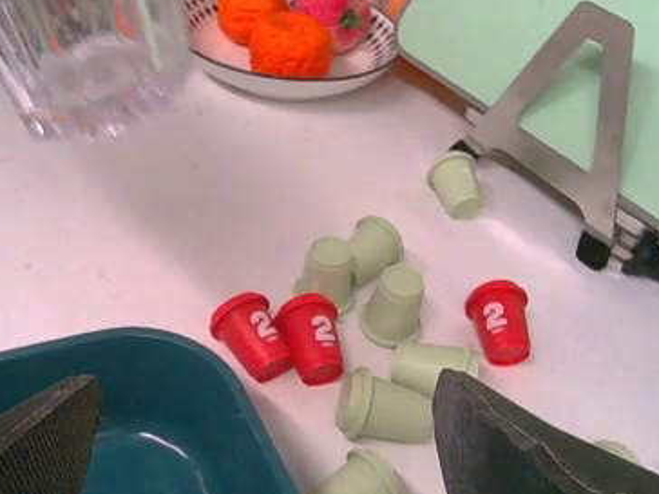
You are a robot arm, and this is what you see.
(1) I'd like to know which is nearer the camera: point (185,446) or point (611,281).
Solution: point (185,446)
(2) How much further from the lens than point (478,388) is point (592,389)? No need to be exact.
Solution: about 28 centimeters
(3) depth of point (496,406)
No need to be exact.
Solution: about 12 centimeters
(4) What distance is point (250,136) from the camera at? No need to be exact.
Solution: about 57 centimeters
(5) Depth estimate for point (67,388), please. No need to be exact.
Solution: about 13 centimeters
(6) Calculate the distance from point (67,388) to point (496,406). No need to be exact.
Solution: about 8 centimeters
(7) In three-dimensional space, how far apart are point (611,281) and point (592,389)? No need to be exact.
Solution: about 11 centimeters
